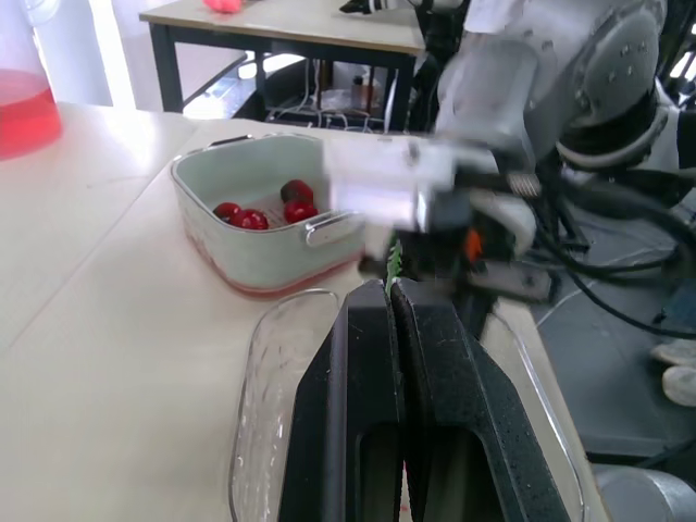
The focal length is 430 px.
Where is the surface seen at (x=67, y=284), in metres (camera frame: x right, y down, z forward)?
(-0.232, 0.019, 0.347)

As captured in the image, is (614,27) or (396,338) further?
(614,27)

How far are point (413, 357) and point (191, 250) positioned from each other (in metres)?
0.359

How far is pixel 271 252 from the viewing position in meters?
0.314

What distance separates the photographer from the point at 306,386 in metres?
0.065

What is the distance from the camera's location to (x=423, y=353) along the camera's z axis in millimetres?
64

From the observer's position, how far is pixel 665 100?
26.2 centimetres

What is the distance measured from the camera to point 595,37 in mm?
195

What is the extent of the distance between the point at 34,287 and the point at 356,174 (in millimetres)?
327

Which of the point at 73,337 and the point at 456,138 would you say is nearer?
the point at 456,138

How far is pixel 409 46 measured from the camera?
3.417 feet

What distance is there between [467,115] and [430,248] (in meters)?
0.064

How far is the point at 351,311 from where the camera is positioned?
7.4 cm

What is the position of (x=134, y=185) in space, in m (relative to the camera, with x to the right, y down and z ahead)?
(-0.241, -0.085, 0.473)

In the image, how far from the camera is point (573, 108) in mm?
219

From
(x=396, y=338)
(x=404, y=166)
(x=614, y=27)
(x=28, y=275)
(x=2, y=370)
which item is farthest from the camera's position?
(x=28, y=275)

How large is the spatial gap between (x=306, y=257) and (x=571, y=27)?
0.220 metres

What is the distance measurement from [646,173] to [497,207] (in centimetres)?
19.2

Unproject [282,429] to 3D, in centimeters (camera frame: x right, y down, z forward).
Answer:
(-4.1, 10.1, 25.7)

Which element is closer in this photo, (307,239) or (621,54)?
(621,54)

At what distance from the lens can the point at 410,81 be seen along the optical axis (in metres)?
1.101

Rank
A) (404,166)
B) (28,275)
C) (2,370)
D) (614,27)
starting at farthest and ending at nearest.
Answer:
(28,275)
(2,370)
(614,27)
(404,166)
